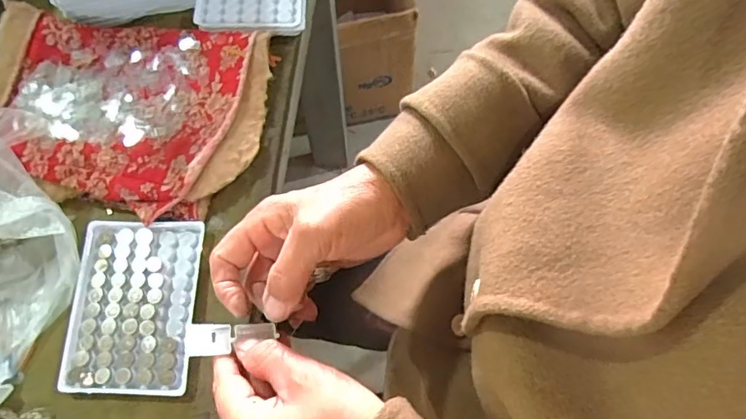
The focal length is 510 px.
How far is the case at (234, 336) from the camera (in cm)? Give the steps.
Edges: (184, 337), (277, 336)
Actual size ≈ 5.8 cm
Size in pixels = sqrt((277 - 184)^2 + (337 - 336)^2) = 93 px
Distance = focal length * actual size / size in pixels = 510 * 5.8 / 93 = 31.8 cm
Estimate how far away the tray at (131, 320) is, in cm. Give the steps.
Edges: (130, 221), (130, 397)
Actual size ≈ 13.1 cm
Size in pixels = 397 - 221 = 176 px
Distance = focal length * actual size / size in pixels = 510 * 13.1 / 176 = 38.0 cm
